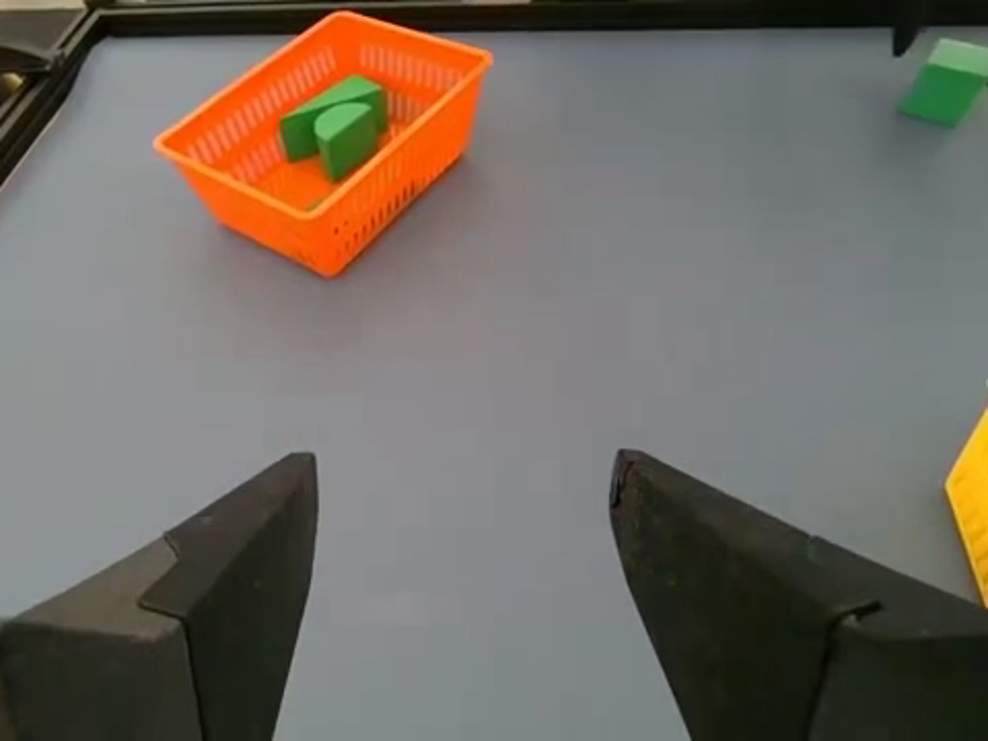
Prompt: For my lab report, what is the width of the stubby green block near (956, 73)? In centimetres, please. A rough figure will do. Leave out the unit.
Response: 3

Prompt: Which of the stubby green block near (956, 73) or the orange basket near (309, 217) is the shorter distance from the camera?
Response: orange basket

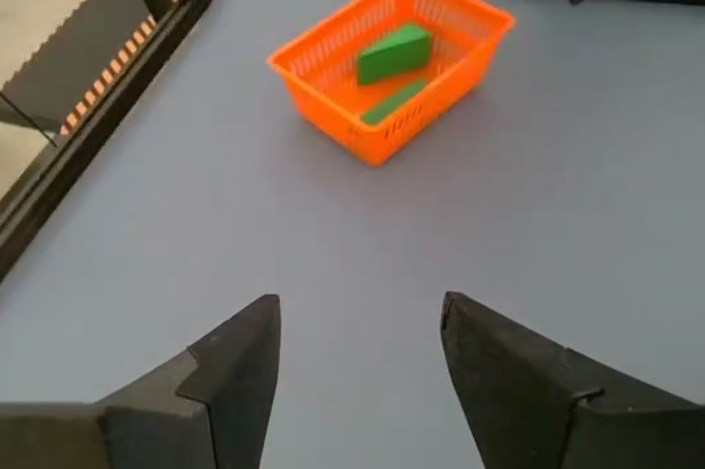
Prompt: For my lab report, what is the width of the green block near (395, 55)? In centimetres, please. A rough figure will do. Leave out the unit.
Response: 3

